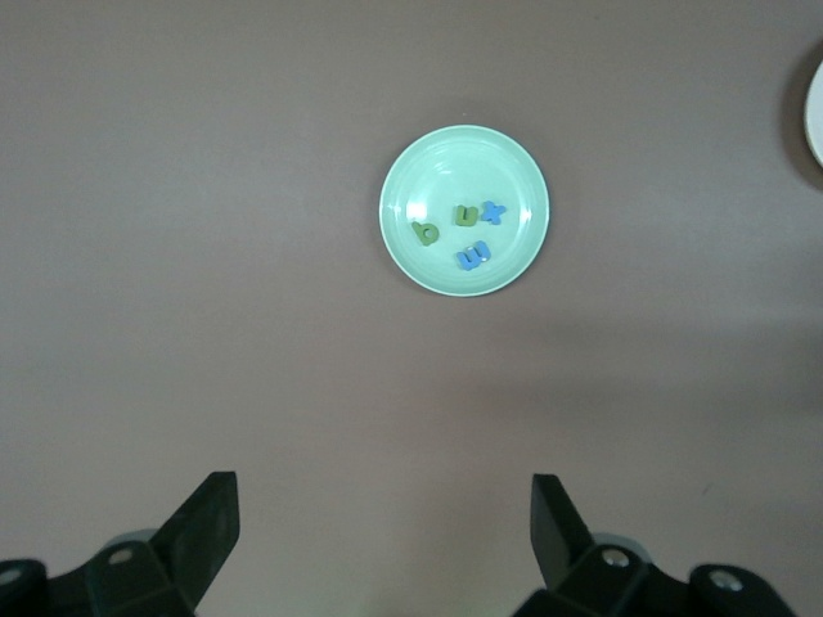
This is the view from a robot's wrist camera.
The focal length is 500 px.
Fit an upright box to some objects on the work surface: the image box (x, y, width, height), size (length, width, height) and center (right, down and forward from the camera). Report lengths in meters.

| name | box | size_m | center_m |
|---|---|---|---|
| mint green plate | [379, 125, 170, 172] | [0.195, 0.194, 0.021] | [0.063, -0.116, 0.603] |

